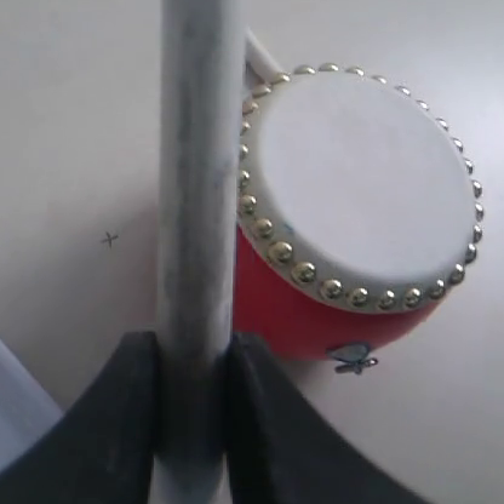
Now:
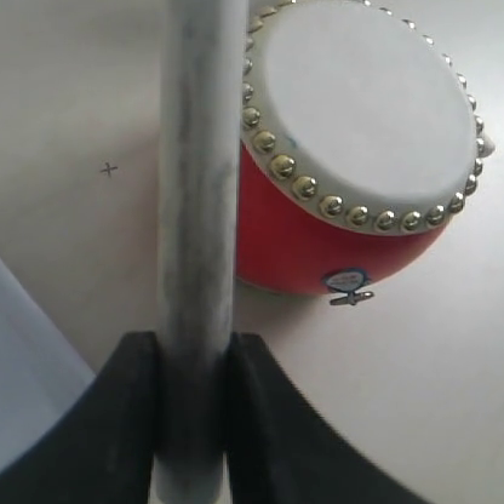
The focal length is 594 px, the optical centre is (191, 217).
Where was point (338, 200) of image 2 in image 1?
[337, 284]
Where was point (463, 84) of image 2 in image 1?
[459, 148]
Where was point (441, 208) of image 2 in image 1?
[441, 283]
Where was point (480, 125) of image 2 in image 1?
[478, 189]
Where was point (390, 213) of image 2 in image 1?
[390, 293]
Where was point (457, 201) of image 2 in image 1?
[457, 273]
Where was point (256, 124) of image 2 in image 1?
[252, 211]
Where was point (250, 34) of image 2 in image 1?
[244, 116]
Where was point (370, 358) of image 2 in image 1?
[379, 415]
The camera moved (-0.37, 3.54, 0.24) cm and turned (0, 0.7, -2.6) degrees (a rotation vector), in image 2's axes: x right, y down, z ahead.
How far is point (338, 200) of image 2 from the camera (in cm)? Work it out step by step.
Match in image 1: (337, 284)
Lens distortion: small
Without the rotation = (337, 284) rotated by (0, -0.7, 2.6) degrees = (326, 290)
Disparity in y = 290 - 200 = 90 px
Pixels from centre = 290 - 217 = 73 px
Depth = (focal length · move down - pixels from centre · move ahead) / disparity = (594 · 3.54 - 73 · 0.24) / 90 = (2102.76 - 17.52) / 90 = 2085.24 / 90 = 23.2 cm
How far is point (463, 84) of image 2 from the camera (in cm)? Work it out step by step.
Match in image 1: (459, 148)
Lens distortion: small
Without the rotation = (459, 148) rotated by (0, -0.7, 2.6) degrees = (453, 160)
Disparity in y = 160 - 84 = 76 px
Pixels from centre = 160 - 217 = -57 px
Depth = (focal length · move down - pixels from centre · move ahead) / disparity = (594 · 3.54 - (-57) · 0.24) / 76 = (2102.76 - (-13.68)) / 76 = 2116.44 / 76 = 27.8 cm
